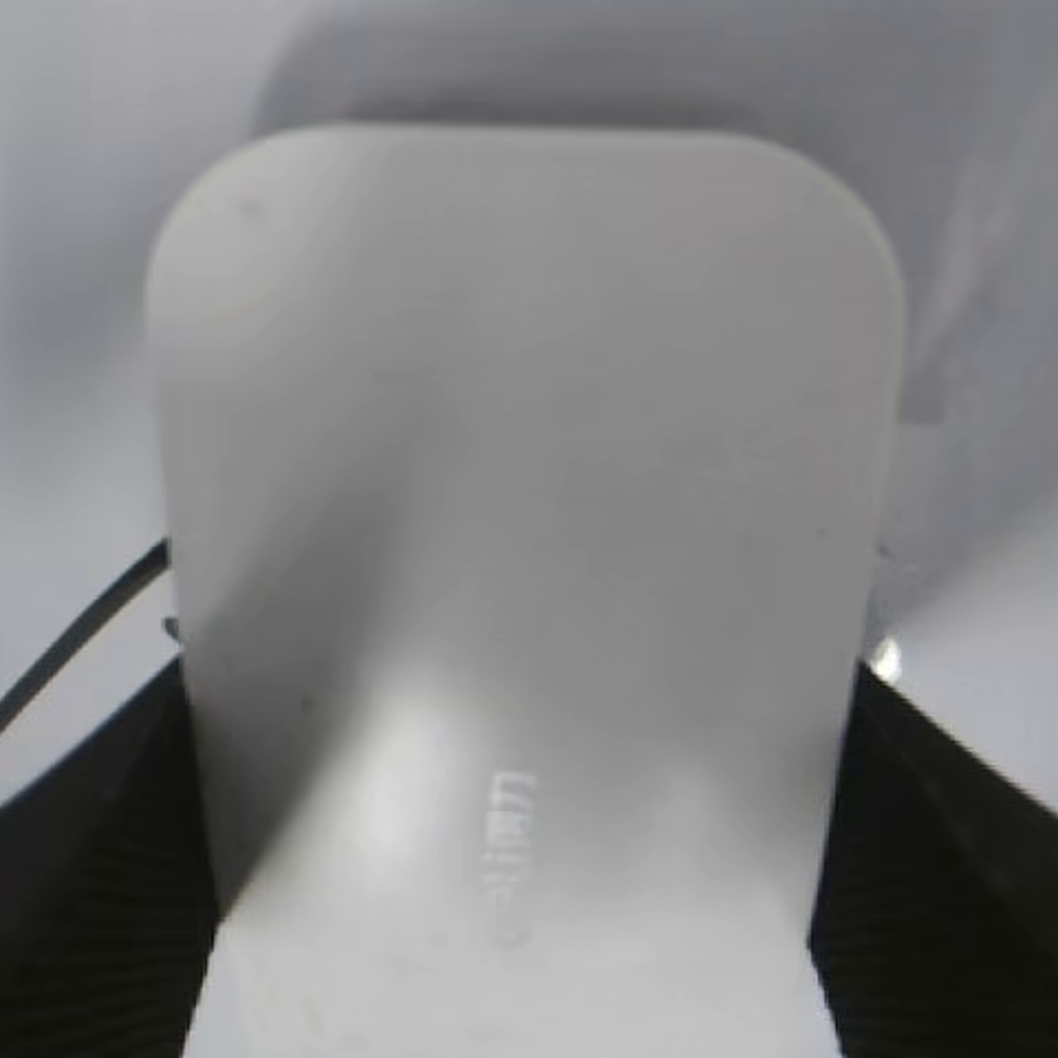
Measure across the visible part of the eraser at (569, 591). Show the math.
Real span ≈ 6.0 cm
Endpoints: (177, 591), (867, 591)
Span in pixels = 867 - 177 = 690 px
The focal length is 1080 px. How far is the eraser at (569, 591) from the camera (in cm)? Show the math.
Distance = focal length * real span / span in pixels = 1080 * 6.0 / 690 = 9.4 cm
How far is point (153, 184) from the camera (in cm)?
13.1
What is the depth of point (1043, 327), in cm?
12.8
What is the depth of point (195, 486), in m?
0.09
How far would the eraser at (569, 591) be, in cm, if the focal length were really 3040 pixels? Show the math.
Distance = focal length * real span / span in pixels = 3040 * 6.0 / 690 = 26.4 cm
